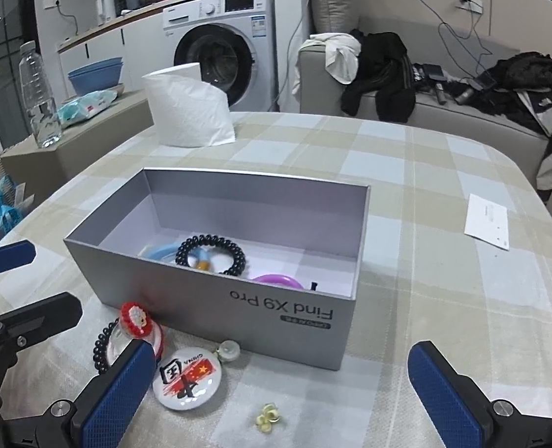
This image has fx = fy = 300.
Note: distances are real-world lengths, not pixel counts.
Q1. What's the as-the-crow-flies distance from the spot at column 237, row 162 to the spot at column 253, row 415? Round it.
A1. 30 centimetres

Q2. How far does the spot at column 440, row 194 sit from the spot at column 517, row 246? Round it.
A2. 10 centimetres

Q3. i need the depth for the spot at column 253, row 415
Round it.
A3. 13 centimetres

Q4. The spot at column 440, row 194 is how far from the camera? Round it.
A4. 29 centimetres

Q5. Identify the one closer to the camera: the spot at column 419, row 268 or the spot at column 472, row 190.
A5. The spot at column 419, row 268

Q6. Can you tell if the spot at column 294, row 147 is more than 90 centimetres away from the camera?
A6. No

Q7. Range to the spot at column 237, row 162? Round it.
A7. 37 centimetres

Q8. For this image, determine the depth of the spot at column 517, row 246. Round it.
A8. 22 centimetres

